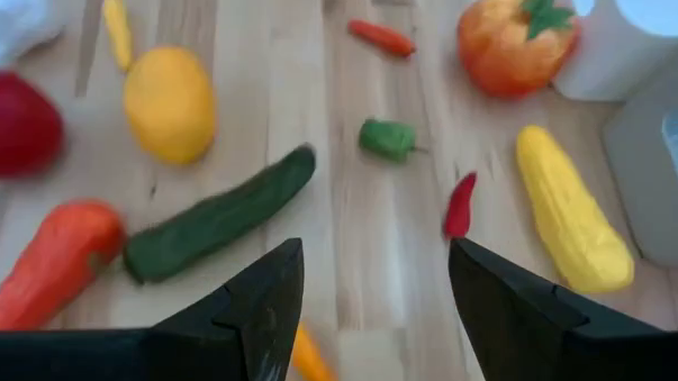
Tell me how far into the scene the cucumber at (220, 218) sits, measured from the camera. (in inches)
Close to 8.5 inches.
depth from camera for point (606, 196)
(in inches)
Roughly 10.6 inches.
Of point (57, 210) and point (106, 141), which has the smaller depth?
Point (57, 210) is the nearer one.
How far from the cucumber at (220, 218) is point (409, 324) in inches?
roughly 5.3 inches
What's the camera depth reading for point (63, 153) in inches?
I'd say 10.0 inches.
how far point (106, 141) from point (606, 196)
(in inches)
About 14.5 inches apart.
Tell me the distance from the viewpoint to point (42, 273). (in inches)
About 7.8 inches.
